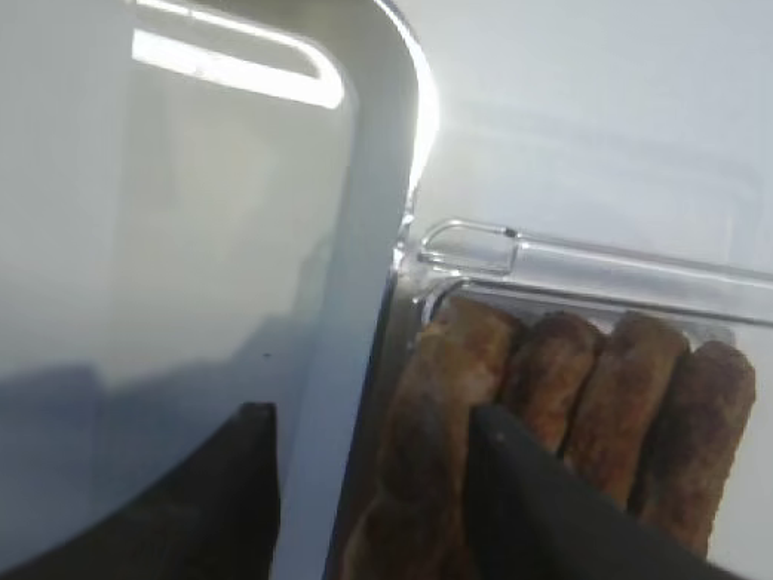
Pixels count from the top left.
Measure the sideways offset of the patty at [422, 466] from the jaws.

right 8 millimetres

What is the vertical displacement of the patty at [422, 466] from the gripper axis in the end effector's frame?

down 3 millimetres

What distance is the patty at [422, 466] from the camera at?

126 millimetres

